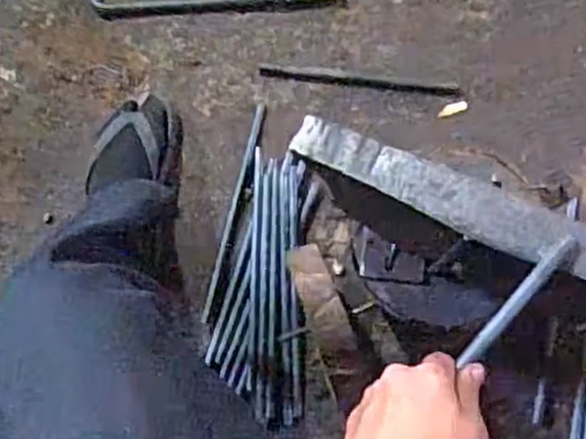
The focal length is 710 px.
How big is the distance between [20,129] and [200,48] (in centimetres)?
27.2

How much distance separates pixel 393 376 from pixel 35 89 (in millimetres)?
735

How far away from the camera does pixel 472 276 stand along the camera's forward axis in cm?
69.3

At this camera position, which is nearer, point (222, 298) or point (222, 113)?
point (222, 298)

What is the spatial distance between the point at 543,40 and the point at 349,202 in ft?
1.57

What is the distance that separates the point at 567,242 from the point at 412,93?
0.49m

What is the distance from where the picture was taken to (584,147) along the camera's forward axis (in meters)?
0.95

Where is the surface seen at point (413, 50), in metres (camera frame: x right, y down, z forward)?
(0.170, -0.239, 1.002)

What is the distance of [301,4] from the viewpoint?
103.5 centimetres

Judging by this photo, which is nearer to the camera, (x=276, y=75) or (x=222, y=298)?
(x=222, y=298)

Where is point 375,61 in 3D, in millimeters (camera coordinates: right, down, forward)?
(116, -223, 1001)

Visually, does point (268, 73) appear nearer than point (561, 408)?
No

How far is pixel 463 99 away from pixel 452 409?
0.61m

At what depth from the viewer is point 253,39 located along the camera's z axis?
101.2cm

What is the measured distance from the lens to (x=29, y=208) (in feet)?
3.16

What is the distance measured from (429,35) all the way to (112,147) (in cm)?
46.8

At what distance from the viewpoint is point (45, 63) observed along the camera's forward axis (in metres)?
1.01

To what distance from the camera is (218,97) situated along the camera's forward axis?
0.98 m

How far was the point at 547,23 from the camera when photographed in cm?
101.7

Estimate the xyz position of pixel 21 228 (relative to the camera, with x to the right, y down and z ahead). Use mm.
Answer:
(-363, 12, 956)

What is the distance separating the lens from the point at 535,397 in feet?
2.75
